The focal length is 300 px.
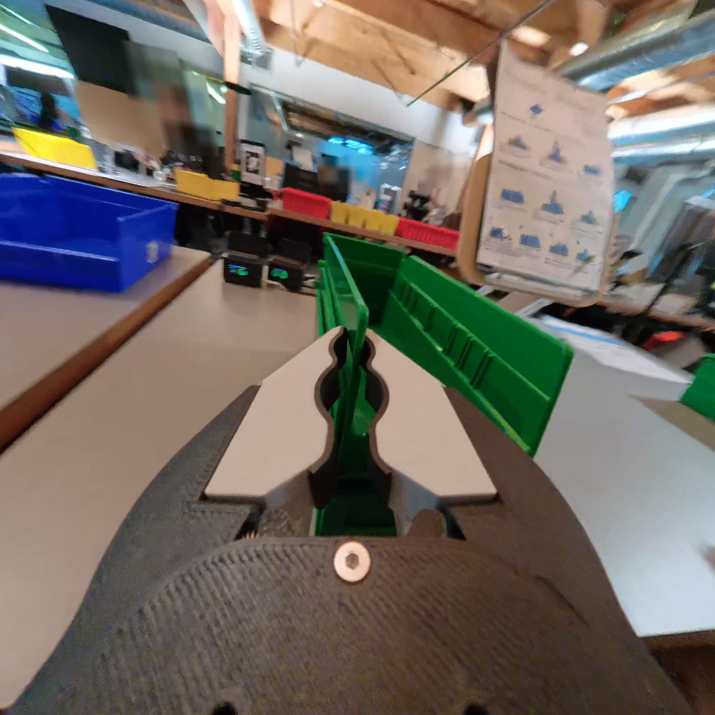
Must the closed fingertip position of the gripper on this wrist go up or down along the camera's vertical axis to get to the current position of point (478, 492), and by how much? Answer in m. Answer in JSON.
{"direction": "down", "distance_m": 0.044}

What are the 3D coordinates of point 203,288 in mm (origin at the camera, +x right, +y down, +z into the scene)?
(-278, -125, 544)

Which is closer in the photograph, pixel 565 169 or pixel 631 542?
pixel 631 542

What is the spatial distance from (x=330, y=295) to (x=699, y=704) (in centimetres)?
44.8

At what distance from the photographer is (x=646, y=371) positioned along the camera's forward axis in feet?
2.41

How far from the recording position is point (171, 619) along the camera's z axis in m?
0.04

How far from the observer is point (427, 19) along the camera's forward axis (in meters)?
4.19

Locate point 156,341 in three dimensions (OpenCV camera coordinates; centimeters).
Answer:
(-24.2, -1.9, 36.3)

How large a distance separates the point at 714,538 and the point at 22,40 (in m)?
8.64

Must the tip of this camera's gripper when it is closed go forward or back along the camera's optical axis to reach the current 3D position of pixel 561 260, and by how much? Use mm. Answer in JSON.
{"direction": "forward", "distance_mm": 430}

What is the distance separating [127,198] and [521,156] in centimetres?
76.4

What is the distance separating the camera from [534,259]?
56.9cm

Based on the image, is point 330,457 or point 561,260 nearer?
point 330,457

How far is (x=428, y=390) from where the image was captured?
9.3 cm

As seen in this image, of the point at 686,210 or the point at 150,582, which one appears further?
the point at 686,210

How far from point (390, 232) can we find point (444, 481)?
1994 millimetres

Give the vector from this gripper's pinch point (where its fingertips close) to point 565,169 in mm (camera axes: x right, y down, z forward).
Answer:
(404, -352, 432)

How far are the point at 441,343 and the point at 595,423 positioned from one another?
1.175 ft

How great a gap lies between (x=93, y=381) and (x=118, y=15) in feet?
25.63

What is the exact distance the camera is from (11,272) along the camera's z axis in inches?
15.22

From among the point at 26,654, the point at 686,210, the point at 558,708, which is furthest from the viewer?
the point at 686,210

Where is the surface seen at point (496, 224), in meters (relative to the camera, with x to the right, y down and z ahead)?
(0.254, -0.243, 0.548)

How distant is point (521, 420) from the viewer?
0.16 meters

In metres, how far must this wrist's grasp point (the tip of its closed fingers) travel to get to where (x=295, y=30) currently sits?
7.24

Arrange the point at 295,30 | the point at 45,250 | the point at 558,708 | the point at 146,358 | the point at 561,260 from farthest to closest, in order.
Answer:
the point at 295,30, the point at 561,260, the point at 45,250, the point at 146,358, the point at 558,708

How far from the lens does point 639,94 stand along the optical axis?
406.8 centimetres

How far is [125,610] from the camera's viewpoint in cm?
4.8
